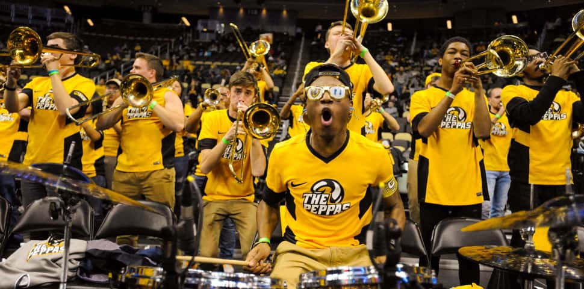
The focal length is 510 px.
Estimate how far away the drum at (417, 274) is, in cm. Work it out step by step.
Edges: (394, 276), (437, 276)
Actual size: about 15.1 cm
Apparent size = 437 - 394 = 43 px
Distance from the camera = focal length * actual size / apparent size = 510 * 15.1 / 43 = 179.1 cm
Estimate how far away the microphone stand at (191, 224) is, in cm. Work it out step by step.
Edges: (191, 176), (191, 267)
Actual size: about 31.0 cm
Apparent size = 267 - 176 = 91 px
Distance from the camera = focal length * actual size / apparent size = 510 * 31.0 / 91 = 173.7 cm
